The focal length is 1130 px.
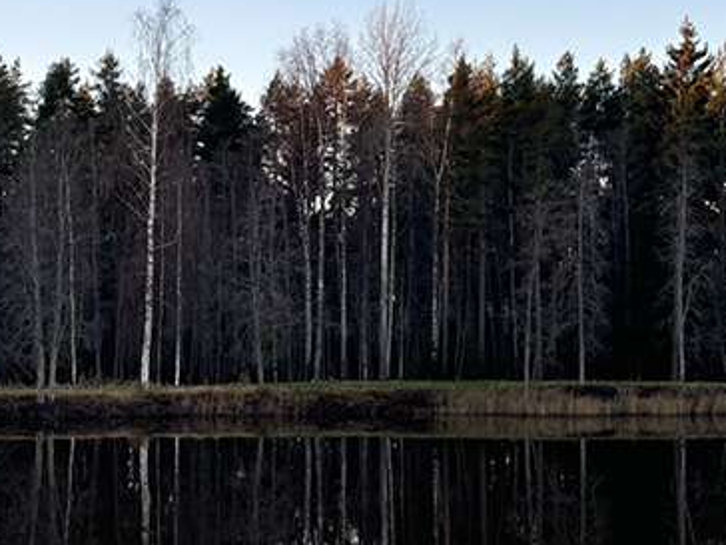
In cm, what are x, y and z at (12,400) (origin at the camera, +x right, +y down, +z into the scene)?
(-1241, 452, 3885)

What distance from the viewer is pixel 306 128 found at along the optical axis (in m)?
52.0

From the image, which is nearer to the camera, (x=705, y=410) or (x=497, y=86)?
(x=705, y=410)

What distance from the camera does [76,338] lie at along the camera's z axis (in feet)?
154

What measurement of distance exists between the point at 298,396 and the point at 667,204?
832 inches

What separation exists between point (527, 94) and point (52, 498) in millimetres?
43816

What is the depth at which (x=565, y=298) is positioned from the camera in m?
52.5

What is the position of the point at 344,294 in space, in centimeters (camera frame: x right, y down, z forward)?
(-91, 96, 4955)

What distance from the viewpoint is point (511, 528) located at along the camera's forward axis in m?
20.1

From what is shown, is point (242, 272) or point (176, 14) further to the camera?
point (242, 272)

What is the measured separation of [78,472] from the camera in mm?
26812

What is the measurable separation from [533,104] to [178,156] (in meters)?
18.9

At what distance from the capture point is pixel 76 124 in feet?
188

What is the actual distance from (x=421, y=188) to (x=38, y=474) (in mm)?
35753

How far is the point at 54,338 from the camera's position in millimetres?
40767

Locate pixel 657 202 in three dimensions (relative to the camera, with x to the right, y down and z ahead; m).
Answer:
(14.33, -3.43, 58.07)

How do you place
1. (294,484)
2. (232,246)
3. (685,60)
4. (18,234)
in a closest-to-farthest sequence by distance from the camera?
(294,484) → (18,234) → (232,246) → (685,60)

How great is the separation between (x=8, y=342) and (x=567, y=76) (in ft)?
112

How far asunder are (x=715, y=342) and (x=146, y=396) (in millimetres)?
27328

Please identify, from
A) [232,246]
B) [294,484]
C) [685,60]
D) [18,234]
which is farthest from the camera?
[685,60]

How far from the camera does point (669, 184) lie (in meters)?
53.8

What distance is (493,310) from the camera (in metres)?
62.4

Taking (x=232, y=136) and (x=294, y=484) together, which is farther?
(x=232, y=136)
